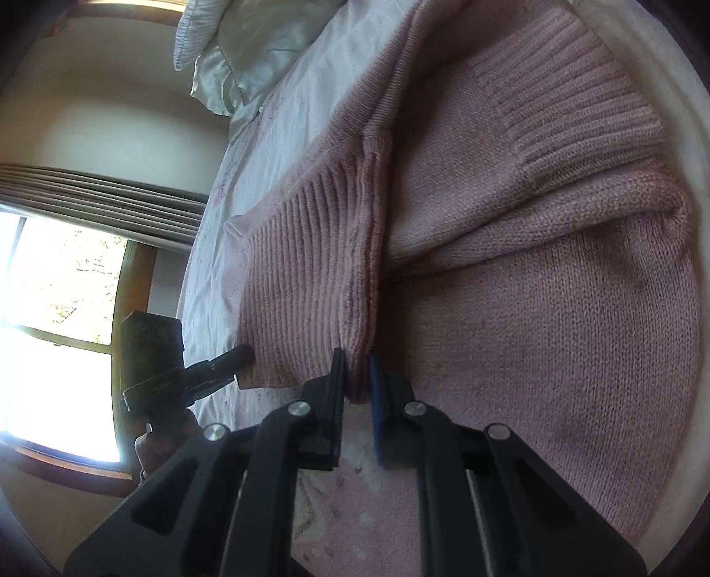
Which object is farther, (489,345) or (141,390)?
(141,390)

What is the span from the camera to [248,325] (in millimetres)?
219

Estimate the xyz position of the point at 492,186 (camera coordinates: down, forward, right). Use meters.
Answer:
(-0.042, 0.095, 0.056)

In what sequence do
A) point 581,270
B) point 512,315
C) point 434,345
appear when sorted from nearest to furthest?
point 581,270 < point 512,315 < point 434,345

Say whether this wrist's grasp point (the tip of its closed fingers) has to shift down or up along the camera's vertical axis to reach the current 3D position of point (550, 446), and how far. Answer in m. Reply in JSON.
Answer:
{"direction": "down", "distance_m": 0.022}

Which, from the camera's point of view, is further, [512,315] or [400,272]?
[400,272]

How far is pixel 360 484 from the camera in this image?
14.1cm

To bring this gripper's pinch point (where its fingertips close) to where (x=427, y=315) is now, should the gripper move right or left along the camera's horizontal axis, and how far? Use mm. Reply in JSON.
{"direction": "right", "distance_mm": 34}

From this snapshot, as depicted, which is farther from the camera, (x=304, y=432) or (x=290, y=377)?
(x=290, y=377)

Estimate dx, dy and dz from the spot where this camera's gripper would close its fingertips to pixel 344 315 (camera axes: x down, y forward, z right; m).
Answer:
(-0.023, 0.005, -0.007)

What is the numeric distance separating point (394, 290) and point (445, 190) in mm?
60

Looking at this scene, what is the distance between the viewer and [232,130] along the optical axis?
2.587 feet

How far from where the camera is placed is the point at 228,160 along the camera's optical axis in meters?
0.760

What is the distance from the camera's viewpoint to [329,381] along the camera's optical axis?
0.104 m

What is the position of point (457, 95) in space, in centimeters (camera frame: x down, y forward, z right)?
(-10.2, 10.9, 5.3)

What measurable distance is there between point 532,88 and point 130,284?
64.94 inches

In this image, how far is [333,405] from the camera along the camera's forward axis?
8.9 cm

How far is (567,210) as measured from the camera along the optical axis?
7.8 centimetres

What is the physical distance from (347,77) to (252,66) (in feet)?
1.793

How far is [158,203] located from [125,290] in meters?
0.501

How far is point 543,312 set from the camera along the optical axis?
0.278 feet

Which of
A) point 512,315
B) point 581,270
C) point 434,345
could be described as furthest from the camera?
point 434,345

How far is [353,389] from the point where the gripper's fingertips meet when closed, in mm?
13

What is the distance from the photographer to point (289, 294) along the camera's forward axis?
184mm

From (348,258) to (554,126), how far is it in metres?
0.122

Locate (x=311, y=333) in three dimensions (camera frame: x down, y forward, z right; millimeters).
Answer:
(27, 161, -27)

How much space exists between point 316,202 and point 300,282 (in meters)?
0.053
